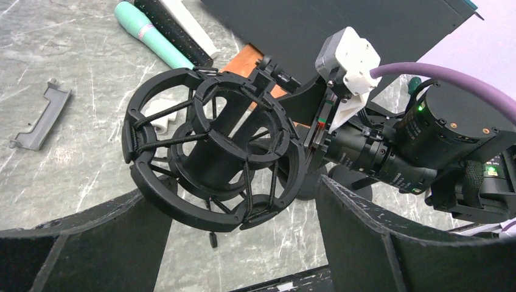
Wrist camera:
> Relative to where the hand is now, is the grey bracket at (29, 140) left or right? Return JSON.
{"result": "left"}
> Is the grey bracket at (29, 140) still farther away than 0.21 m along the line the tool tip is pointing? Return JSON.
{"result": false}
